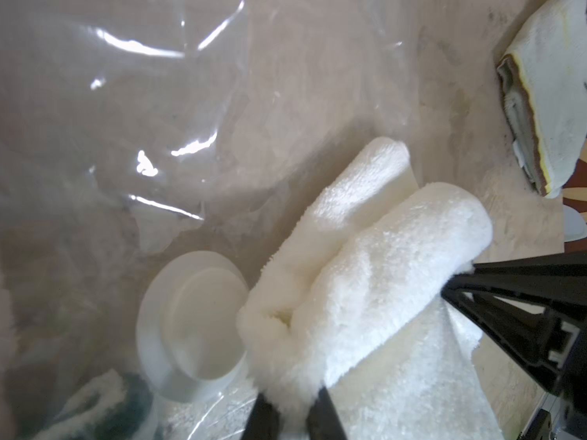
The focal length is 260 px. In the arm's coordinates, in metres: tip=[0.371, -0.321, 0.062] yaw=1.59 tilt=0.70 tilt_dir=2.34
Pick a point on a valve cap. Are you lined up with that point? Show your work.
Valve cap: pixel (194, 326)
Where the gripper would land if lowered vertically: (245, 333)
Gap right in the picture ≈ -0.026 m
Gap up in the picture ≈ 0.008 m
Picture right, in the arm's axes = (cos(yaw), sin(yaw)) = (cos(1.59), sin(1.59)) = (-0.019, 1.000)
Picture up, in the arm's axes = (-sin(yaw), cos(yaw)) = (-1.000, -0.019)
Move = gap right × picture right + gap up × picture up = -0.026 × (-0.019, 1.000) + 0.008 × (-1.000, -0.019) = (-0.008, -0.026) m
Goal = tip + move = (0.371, -0.321) + (-0.008, -0.026) = (0.363, -0.347) m
Length of the move = √((-0.008)² + (-0.026)²) = 0.027 m
Lined up (within 0.02 m)? 0.027 ≥ 0.02, so no
